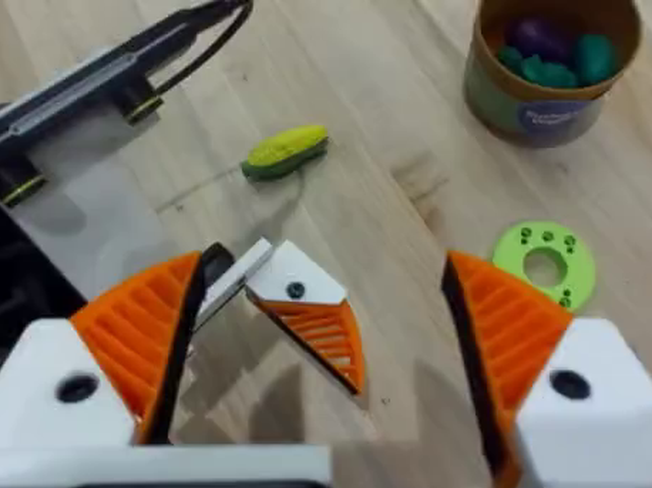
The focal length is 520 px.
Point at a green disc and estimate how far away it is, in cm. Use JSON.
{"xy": [534, 236], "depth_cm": 46.7}
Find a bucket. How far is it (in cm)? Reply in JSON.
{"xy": [534, 114], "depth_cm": 46.0}
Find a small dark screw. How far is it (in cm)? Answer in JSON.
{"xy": [296, 289], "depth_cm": 32.2}
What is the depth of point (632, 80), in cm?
52.9
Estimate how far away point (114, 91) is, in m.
0.22
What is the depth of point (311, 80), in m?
0.56
